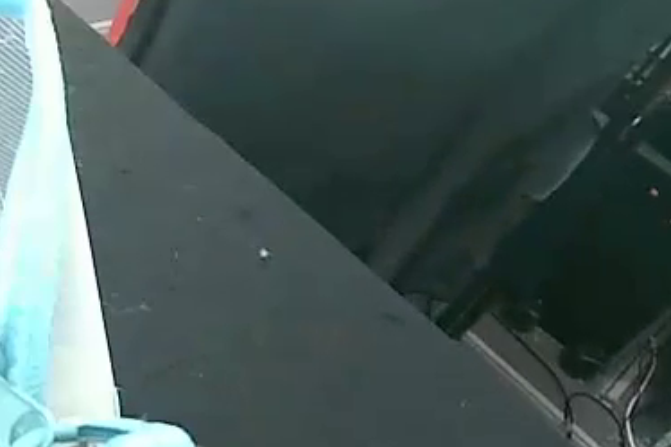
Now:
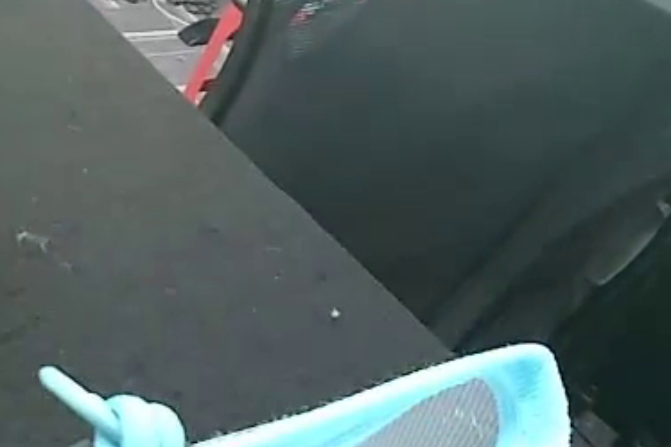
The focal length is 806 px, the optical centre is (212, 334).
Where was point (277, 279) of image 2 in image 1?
[200, 220]
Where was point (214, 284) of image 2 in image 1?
[131, 231]
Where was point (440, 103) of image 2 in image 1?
[367, 20]
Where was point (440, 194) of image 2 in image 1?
[373, 118]
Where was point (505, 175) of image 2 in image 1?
[438, 92]
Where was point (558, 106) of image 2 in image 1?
[488, 16]
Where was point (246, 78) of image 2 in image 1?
[165, 5]
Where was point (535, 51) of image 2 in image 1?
out of view
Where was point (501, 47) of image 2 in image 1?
out of view
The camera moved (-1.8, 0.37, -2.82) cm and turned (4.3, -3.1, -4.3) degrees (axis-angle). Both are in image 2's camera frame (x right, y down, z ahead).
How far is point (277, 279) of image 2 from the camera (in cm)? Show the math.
Same point in image 1: (200, 220)
Lens distortion: small
With the camera's turn undone = (200, 220) rotated by (-4.3, 3.1, 4.3) degrees = (250, 282)
Shift in x = 250 - 277 = -27 px
Pixels from centre = 250 - 212 = 38 px
Depth = (focal length * move right - pixels from centre * move ahead) / shift = (806 * (-1.8) - 38 * (-2.82)) / (-27) = (-1450.8 - (-107.16)) / (-27) = -1343.64 / (-27) = 49.8 cm
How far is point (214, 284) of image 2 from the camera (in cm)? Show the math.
Same point in image 1: (131, 231)
Lens distortion: small
With the camera's turn undone = (131, 231) rotated by (-4.3, 3.1, 4.3) degrees = (181, 288)
Shift in x = 181 - 214 = -33 px
Pixels from centre = 181 - 212 = -31 px
Depth = (focal length * move right - pixels from centre * move ahead) / shift = (806 * (-1.8) - (-31) * (-2.82)) / (-33) = (-1450.8 - 87.42) / (-33) = -1538.22 / (-33) = 46.6 cm
